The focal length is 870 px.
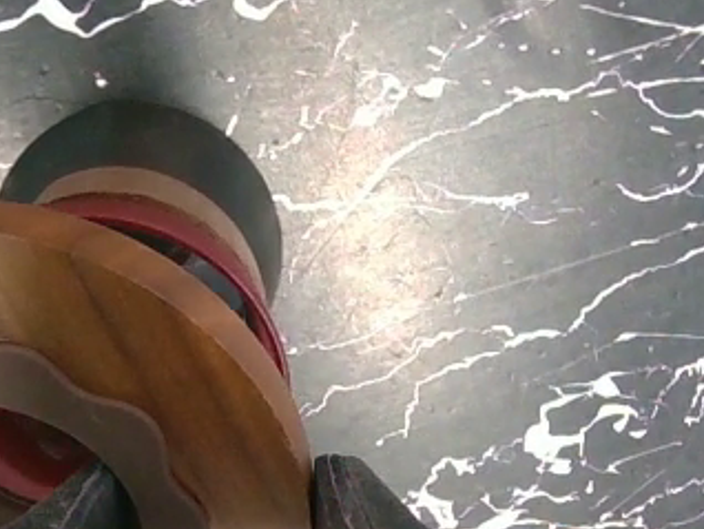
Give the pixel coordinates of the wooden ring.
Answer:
[1, 286]

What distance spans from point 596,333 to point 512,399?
37mm

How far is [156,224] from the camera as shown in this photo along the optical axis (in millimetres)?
177

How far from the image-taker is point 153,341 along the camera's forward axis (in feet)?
0.389

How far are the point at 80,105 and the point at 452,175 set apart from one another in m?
0.119

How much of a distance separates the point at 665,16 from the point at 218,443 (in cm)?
22.6

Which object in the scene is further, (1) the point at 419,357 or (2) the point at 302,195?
(1) the point at 419,357

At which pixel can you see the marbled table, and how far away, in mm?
(488, 275), 302 mm

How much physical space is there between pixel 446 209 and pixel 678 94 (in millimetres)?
82

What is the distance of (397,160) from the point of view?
0.287 metres

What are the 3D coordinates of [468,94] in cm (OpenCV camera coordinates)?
(3.6, -5.2, 28.6)

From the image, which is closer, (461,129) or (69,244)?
(69,244)

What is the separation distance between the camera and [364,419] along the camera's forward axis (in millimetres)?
308

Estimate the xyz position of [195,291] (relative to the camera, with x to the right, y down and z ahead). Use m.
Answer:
(-0.023, 0.004, 0.126)

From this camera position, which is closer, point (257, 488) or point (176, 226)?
point (257, 488)

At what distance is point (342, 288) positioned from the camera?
0.966ft

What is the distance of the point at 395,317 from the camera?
0.985 ft

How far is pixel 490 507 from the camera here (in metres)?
0.325

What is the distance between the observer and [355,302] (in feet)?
0.973
